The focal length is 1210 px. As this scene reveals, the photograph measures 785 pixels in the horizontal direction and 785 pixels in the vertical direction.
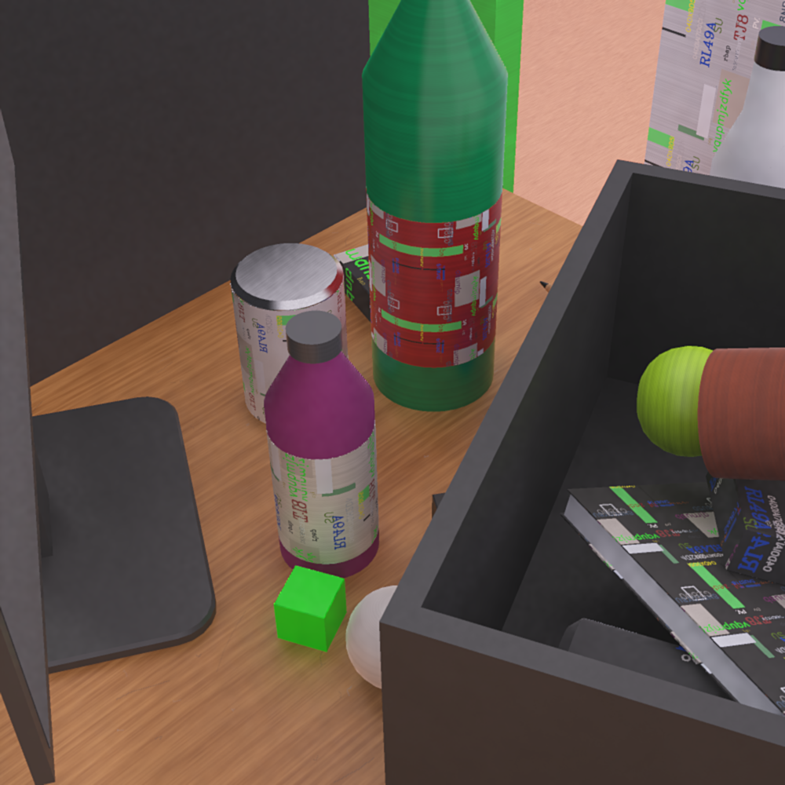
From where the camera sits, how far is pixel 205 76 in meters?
1.008

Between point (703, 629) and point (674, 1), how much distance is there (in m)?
0.873

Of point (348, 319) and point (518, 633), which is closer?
point (518, 633)

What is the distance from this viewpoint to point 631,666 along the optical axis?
0.585 meters

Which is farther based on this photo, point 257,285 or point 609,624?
point 257,285

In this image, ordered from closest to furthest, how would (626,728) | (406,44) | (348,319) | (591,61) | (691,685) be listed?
(626,728) < (691,685) < (406,44) < (348,319) < (591,61)

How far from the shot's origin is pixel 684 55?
1283 millimetres

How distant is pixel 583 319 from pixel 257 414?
0.245 m

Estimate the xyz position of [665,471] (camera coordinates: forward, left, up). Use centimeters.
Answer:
(79.4, -17.9, -5.2)

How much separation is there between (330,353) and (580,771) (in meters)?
0.252

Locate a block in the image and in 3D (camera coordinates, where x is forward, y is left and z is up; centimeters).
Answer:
[310,608], at (67.6, 4.6, -12.1)

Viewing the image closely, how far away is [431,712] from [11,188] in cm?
48.3

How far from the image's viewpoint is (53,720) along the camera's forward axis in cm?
65.9

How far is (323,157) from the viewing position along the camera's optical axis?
3.791 feet

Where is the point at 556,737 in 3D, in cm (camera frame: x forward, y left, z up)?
(49.5, -6.7, -14.1)

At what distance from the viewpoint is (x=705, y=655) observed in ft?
1.891

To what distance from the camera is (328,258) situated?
2.623 feet

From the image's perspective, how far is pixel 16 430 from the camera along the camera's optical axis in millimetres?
589
